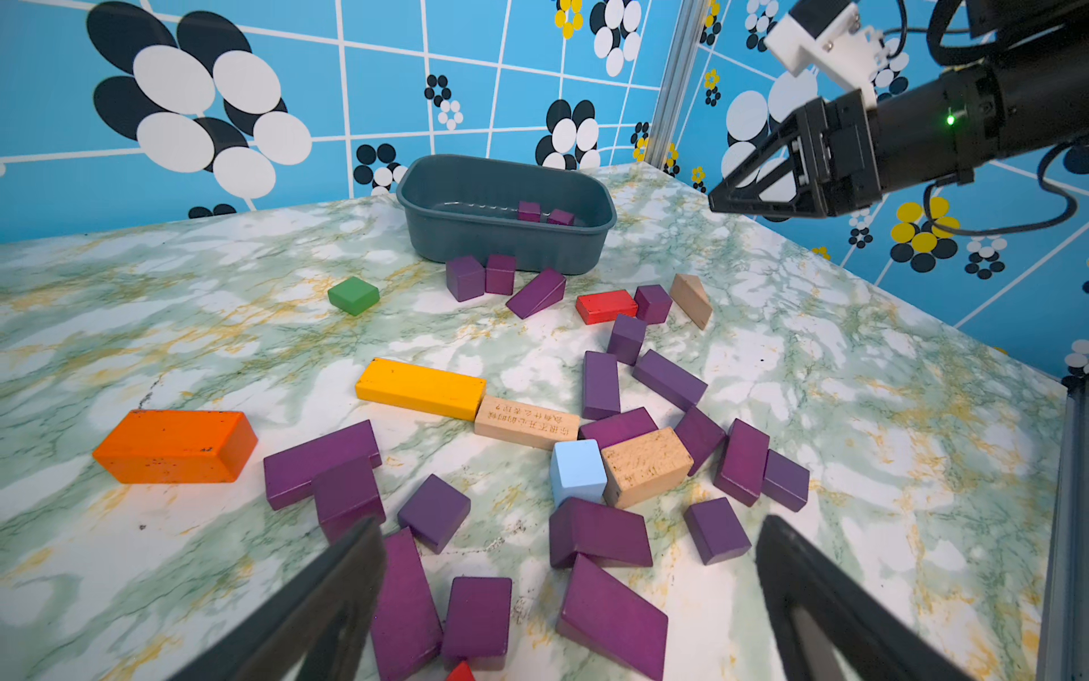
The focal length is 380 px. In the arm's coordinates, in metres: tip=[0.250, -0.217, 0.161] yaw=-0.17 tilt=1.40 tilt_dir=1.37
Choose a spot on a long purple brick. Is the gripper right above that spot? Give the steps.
Long purple brick: at (739, 478)
Where the gripper would land: below the picture
Offset right in the picture ≈ 0.149 m
Offset up in the picture ≈ 0.109 m
Picture right, in the arm's axes = (cos(yaw), sin(yaw)) = (cos(-0.17), sin(-0.17)) = (0.986, -0.169)
Picture up, in the arm's axes = (-sin(yaw), cos(yaw)) = (0.169, 0.986)
Move = offset right * picture right + offset up * picture up = 0.149 * (0.986, -0.169) + 0.109 * (0.169, 0.986) = (0.165, 0.082) m
Target = tip + move = (0.250, -0.217) + (0.165, 0.082) = (0.415, -0.135) m
Length of the move = sqrt(0.165^2 + 0.082^2) = 0.184 m
Lined up (within 0.02 m)? 0.184 >= 0.02, so no
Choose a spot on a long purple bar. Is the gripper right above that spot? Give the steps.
Long purple bar: at (629, 424)
Where the gripper would land: below the picture
Offset right in the picture ≈ 0.073 m
Offset up in the picture ≈ 0.146 m
Picture right, in the arm's axes = (cos(yaw), sin(yaw)) = (cos(-0.17), sin(-0.17)) = (0.986, -0.169)
Picture up, in the arm's axes = (-sin(yaw), cos(yaw)) = (0.169, 0.986)
Move = offset right * picture right + offset up * picture up = 0.073 * (0.986, -0.169) + 0.146 * (0.169, 0.986) = (0.097, 0.132) m
Target = tip + move = (0.250, -0.217) + (0.097, 0.132) = (0.347, -0.085) m
Length of the move = sqrt(0.097^2 + 0.132^2) = 0.164 m
Lined up (within 0.02 m)? 0.164 >= 0.02, so no
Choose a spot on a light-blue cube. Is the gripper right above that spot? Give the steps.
Light-blue cube: at (576, 457)
Where the gripper would land: below the picture
Offset right in the picture ≈ 0.028 m
Offset up in the picture ≈ 0.103 m
Picture right, in the arm's axes = (cos(yaw), sin(yaw)) = (cos(-0.17), sin(-0.17)) = (0.986, -0.169)
Picture up, in the arm's axes = (-sin(yaw), cos(yaw)) = (0.169, 0.986)
Move = offset right * picture right + offset up * picture up = 0.028 * (0.986, -0.169) + 0.103 * (0.169, 0.986) = (0.045, 0.097) m
Target = tip + move = (0.250, -0.217) + (0.045, 0.097) = (0.295, -0.120) m
Length of the move = sqrt(0.045^2 + 0.097^2) = 0.107 m
Lined up (within 0.02 m)? 0.107 >= 0.02, so no
